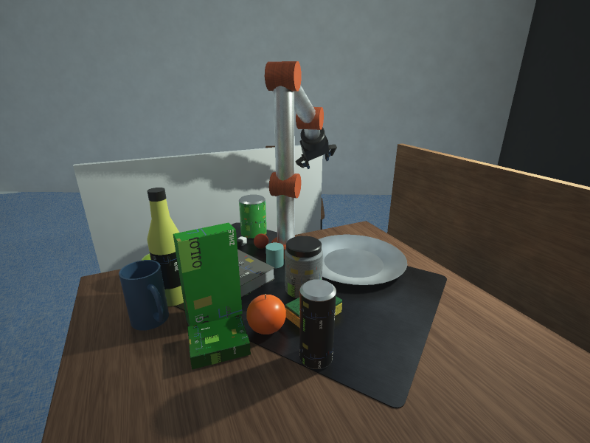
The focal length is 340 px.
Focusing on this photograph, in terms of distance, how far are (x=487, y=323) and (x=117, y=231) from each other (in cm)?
103.7

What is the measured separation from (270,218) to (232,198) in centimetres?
17.0

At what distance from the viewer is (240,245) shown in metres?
0.903

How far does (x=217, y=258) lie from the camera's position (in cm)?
57.7

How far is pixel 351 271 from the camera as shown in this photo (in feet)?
2.556

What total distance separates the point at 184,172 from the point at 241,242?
14.25 inches

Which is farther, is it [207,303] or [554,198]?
[554,198]

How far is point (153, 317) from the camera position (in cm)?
60.3

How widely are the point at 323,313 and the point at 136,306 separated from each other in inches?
13.13

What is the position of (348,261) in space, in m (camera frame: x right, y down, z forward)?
(0.131, 0.097, 0.823)

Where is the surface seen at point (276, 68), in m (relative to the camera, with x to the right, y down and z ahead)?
(-0.038, -0.308, 0.677)

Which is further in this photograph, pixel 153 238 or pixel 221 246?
pixel 153 238

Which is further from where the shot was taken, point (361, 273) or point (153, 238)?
point (361, 273)

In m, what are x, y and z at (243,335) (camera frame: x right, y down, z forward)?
(-0.086, 0.188, 0.554)

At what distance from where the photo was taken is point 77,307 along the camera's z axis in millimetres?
666

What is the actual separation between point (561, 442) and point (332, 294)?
0.331m

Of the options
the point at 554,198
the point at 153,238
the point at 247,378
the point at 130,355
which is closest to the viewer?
the point at 247,378

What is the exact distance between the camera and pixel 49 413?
1.491 feet

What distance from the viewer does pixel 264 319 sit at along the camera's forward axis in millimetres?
559

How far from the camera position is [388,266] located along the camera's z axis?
2.592 feet

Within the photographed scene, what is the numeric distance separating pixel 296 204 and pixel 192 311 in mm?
782

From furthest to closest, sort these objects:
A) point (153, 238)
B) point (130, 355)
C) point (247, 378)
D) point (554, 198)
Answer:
point (554, 198), point (153, 238), point (130, 355), point (247, 378)

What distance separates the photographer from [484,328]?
0.608 metres
